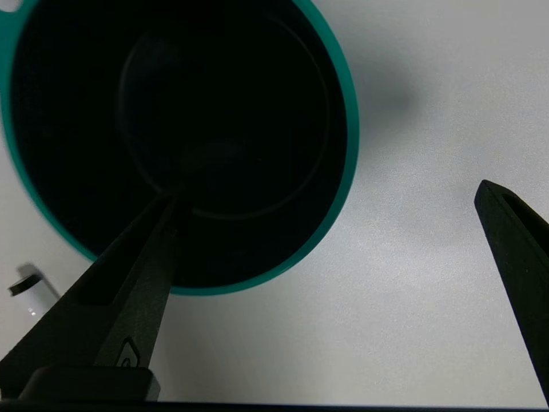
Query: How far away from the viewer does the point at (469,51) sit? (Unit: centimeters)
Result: 15.7 centimeters.
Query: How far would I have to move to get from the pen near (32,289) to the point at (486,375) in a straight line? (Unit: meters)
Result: 0.268 meters.
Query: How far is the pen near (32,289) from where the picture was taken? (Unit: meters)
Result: 0.213 meters.
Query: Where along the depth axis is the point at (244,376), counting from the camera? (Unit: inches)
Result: 9.3 inches.
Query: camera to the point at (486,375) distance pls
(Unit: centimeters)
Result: 21.4 centimeters.
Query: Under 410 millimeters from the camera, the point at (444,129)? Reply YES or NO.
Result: YES.
